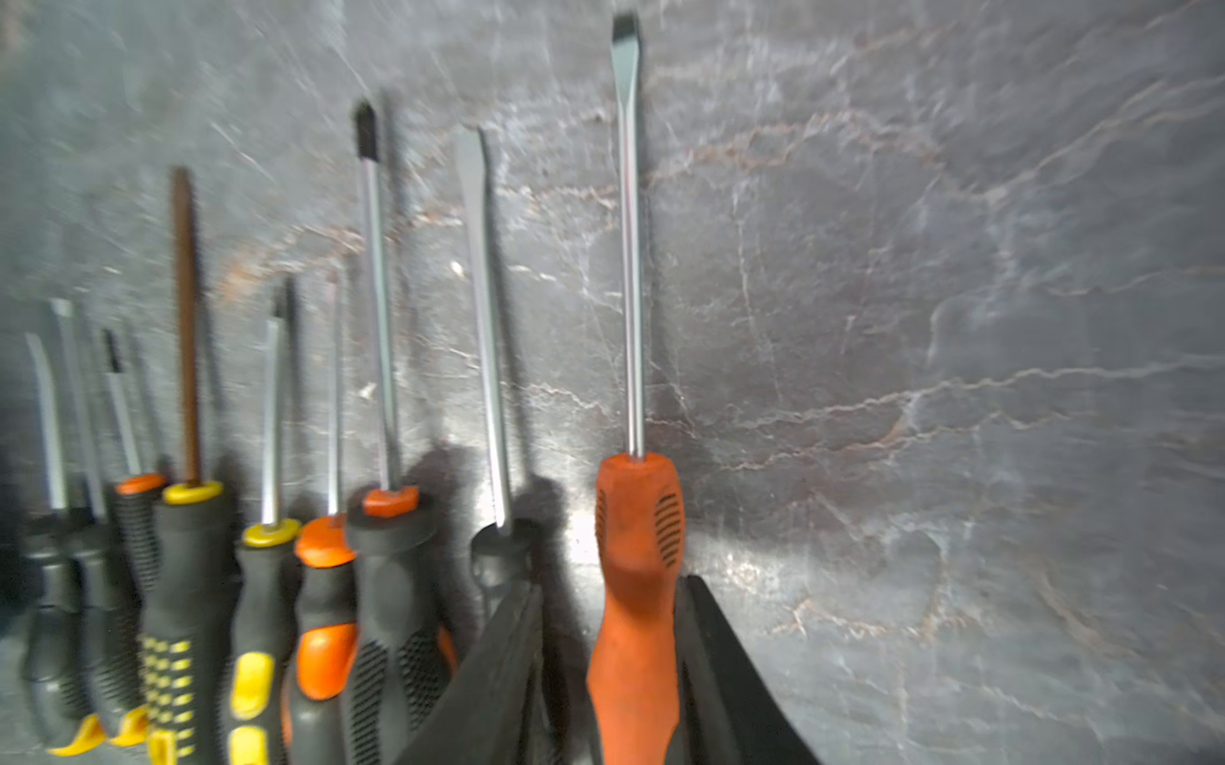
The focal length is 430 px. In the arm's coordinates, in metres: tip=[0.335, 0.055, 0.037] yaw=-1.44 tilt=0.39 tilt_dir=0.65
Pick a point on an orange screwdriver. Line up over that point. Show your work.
Orange screwdriver: pixel (637, 517)
Spot straight below the gripper: (612, 594)
Error right in the image ≈ 0.005 m
Error up in the image ≈ 0.018 m
Image right, in the arm's axes = (cos(yaw), sin(yaw)) = (cos(-1.44), sin(-1.44)) = (0.130, -0.991)
Image up, in the arm's axes = (-sin(yaw), cos(yaw)) = (0.991, 0.130)
Move = error right · image right + error up · image up = 0.005 · (0.130, -0.991) + 0.018 · (0.991, 0.130) = (0.018, -0.003) m
New position = tip + move = (0.335, 0.055) + (0.018, -0.003) = (0.353, 0.052) m
Length of the move = √(0.018² + (-0.003)²) = 0.018 m
Lined up to begin with (within 0.02 m)? 0.018 < 0.02, so yes
